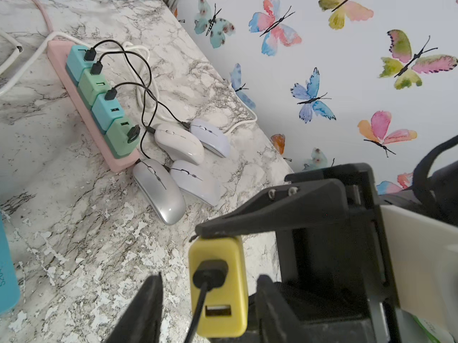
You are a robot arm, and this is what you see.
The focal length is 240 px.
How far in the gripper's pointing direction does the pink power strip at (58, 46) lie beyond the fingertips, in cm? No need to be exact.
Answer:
36
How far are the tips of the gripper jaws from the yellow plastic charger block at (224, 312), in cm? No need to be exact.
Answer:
3
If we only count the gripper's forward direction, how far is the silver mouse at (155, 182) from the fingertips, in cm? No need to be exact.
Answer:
26
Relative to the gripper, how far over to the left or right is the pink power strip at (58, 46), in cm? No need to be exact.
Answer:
24 left
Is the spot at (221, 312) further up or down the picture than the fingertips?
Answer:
down
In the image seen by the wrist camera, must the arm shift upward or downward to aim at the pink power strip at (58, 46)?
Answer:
up
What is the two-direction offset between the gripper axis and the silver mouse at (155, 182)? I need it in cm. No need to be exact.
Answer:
8 left; 13 down
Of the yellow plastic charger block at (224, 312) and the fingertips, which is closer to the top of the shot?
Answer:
the fingertips
